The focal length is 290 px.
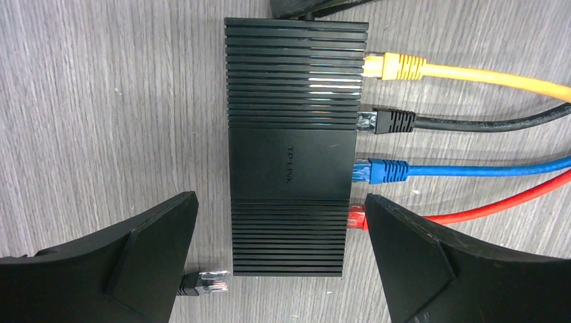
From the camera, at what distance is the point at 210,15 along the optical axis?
152 mm

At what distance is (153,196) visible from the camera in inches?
7.24

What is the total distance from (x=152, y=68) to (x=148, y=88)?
0.011 m

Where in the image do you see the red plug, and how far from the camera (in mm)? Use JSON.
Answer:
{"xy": [355, 217], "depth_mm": 173}

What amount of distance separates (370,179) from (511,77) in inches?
3.37

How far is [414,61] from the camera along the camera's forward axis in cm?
14.5

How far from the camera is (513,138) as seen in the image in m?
0.177

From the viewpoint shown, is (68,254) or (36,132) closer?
(68,254)

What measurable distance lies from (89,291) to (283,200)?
0.101m

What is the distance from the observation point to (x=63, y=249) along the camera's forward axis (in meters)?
0.074

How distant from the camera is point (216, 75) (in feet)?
0.529

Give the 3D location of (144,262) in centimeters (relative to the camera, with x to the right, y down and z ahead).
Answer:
(-4.5, 3.2, 9.3)

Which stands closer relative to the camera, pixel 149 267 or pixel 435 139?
pixel 149 267

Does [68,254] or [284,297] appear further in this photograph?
[284,297]

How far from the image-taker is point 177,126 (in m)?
0.170

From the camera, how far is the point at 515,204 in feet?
0.571

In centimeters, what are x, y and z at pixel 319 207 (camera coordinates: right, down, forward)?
(1.8, 2.5, 15.8)

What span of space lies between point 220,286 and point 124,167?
96mm
